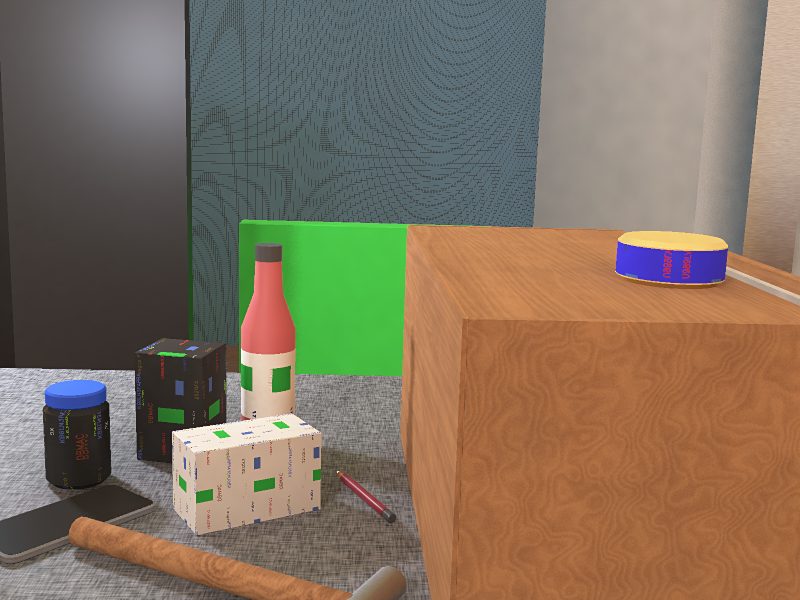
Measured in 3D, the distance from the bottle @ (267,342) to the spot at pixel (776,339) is 56.9 centimeters.
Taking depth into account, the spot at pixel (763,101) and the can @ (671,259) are 277.6 centimeters apart.
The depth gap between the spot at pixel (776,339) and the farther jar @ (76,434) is 31.7 centimeters.
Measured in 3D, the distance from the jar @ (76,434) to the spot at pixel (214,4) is 305.7 centimeters.
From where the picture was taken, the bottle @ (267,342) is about 102.6 centimeters away.
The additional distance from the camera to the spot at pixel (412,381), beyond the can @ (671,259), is 24.8 centimeters.
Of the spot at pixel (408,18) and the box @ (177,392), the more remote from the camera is the spot at pixel (408,18).
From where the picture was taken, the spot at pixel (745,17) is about 334.0 centimeters away.
